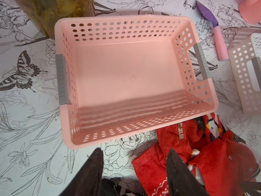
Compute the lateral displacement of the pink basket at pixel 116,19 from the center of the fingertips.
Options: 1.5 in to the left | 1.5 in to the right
1.5 in to the left
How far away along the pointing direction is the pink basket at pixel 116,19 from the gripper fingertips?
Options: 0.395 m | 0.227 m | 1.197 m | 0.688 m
0.227 m
